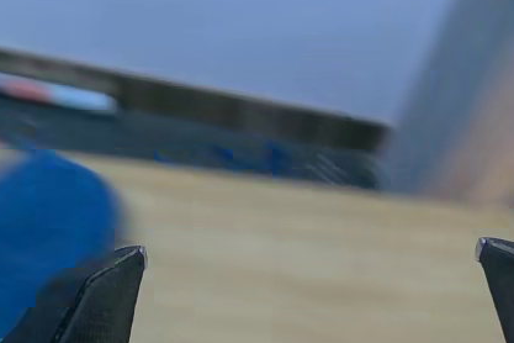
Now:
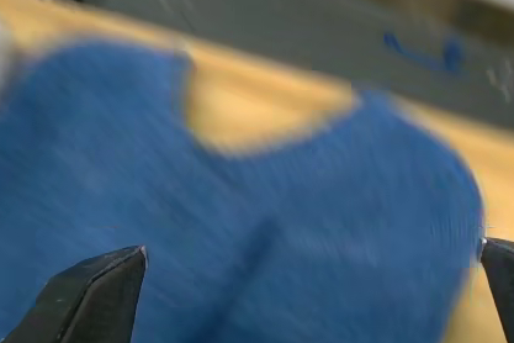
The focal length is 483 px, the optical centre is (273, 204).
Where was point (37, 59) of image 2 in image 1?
out of view
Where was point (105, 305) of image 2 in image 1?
on the gripper
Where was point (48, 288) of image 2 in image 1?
on the gripper
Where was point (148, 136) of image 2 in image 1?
out of view
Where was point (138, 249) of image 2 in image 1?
on the gripper
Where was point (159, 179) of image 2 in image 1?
out of view
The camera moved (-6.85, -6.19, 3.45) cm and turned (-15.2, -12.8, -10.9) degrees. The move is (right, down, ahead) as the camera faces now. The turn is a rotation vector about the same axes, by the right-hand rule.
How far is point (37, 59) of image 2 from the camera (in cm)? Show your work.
In image 1: out of view, so can't triangulate
Depth ≈ 17.9 cm
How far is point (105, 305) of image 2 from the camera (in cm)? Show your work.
In image 1: it moves with the camera, so can't triangulate
Depth ≈ 8.1 cm
